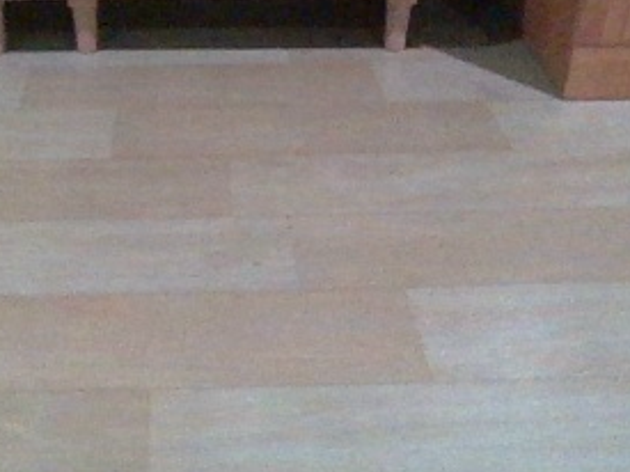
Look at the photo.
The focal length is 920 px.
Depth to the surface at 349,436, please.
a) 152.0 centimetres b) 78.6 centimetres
b) 78.6 centimetres
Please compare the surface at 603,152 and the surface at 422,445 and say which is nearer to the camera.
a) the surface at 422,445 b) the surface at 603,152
a) the surface at 422,445
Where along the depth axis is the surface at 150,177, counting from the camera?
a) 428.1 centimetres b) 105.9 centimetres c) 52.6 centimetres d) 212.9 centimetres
b) 105.9 centimetres
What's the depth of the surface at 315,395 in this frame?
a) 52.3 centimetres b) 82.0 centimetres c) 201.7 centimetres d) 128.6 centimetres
b) 82.0 centimetres
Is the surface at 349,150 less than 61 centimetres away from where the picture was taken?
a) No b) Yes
a) No
